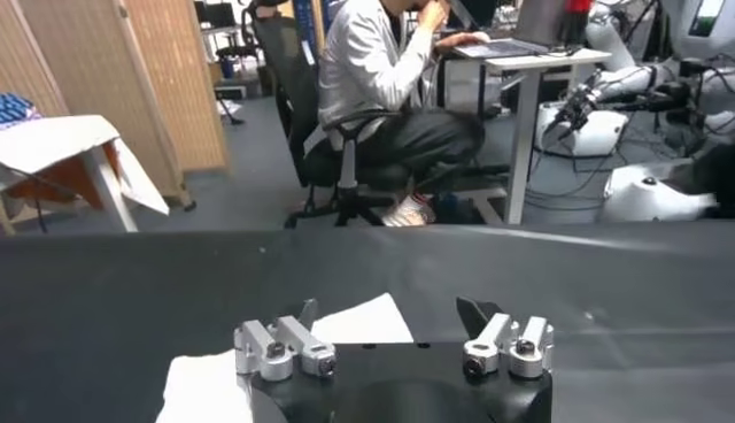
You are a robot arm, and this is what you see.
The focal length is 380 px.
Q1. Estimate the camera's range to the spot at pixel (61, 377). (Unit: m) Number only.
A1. 0.27

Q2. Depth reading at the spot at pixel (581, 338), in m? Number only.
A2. 0.26

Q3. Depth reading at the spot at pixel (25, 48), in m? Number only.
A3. 1.77

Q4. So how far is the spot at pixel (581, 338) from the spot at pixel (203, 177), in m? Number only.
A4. 2.69

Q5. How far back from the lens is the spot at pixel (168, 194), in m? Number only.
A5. 2.16

